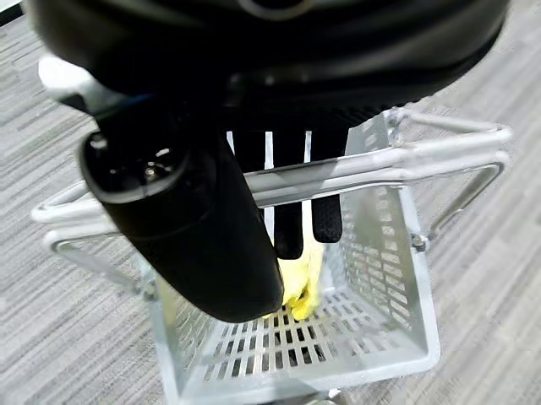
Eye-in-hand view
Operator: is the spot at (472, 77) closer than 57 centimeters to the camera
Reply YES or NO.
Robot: NO
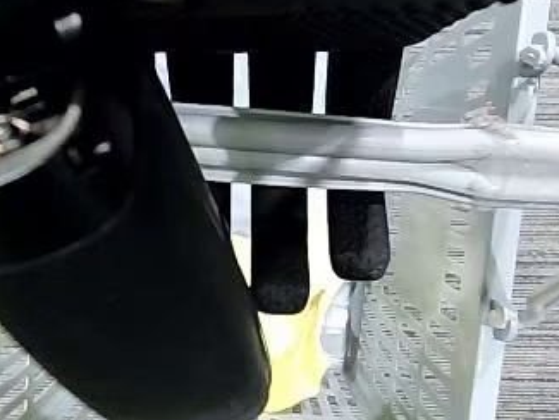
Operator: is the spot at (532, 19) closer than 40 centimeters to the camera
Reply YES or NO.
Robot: YES
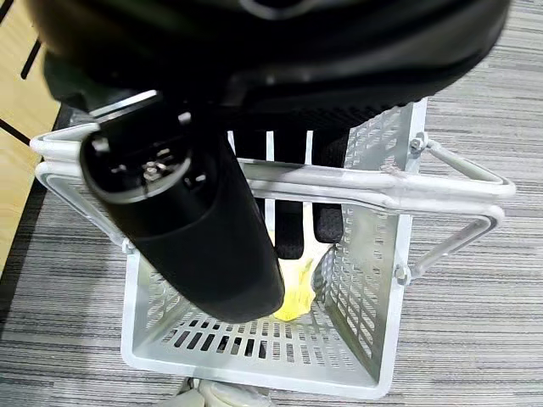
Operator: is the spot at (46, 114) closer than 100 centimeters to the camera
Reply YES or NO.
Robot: YES
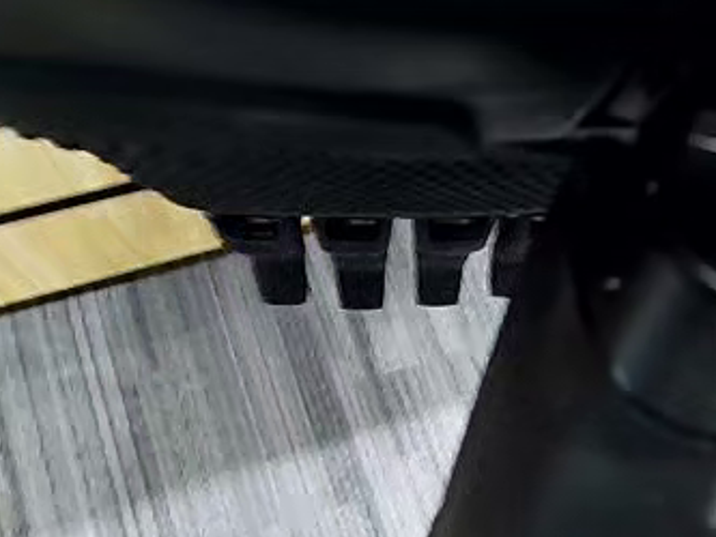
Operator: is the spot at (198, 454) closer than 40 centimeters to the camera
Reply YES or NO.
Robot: NO
